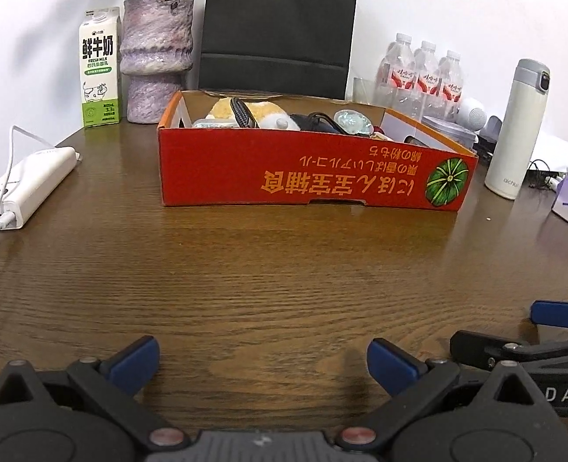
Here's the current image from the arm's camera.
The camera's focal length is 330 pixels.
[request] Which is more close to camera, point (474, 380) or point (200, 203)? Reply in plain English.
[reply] Between point (474, 380) and point (200, 203), the lens is nearest to point (474, 380).
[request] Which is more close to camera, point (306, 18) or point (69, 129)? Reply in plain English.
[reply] Between point (306, 18) and point (69, 129), the lens is nearest to point (306, 18).
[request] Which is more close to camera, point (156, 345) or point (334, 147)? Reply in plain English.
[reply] Between point (156, 345) and point (334, 147), the lens is nearest to point (156, 345).
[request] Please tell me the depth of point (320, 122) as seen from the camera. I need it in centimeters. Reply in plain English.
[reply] In this image, the depth of point (320, 122) is roughly 35.8 centimeters.
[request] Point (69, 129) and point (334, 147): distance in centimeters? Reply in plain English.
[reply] A string stretched from point (69, 129) to point (334, 147) would measure 62.9 centimeters.
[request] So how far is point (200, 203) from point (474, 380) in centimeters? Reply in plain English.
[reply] Straight-line distance, point (200, 203) to point (474, 380): 24.7 centimeters.
